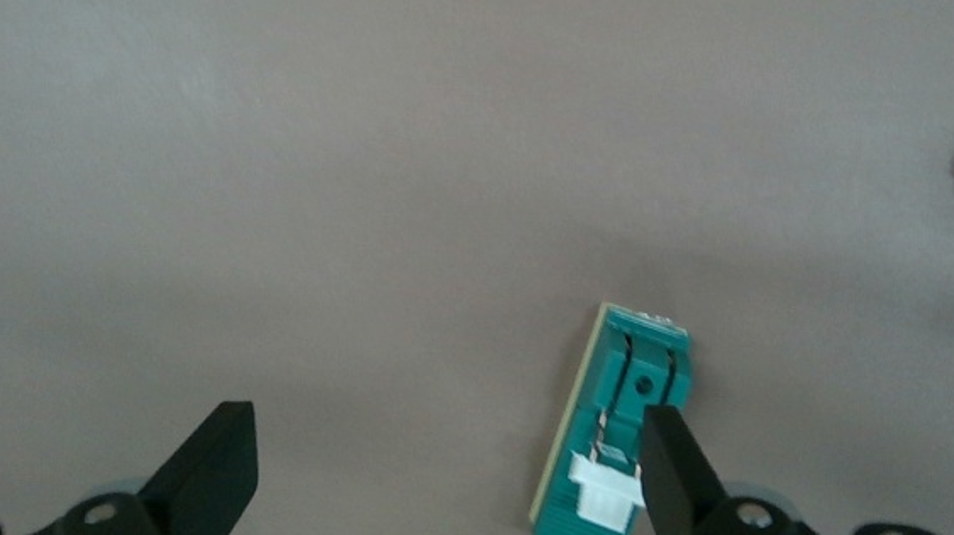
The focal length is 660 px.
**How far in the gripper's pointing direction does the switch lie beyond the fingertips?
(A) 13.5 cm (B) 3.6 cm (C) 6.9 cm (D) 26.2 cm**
(A) 13.5 cm

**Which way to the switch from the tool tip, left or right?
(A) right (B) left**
(A) right

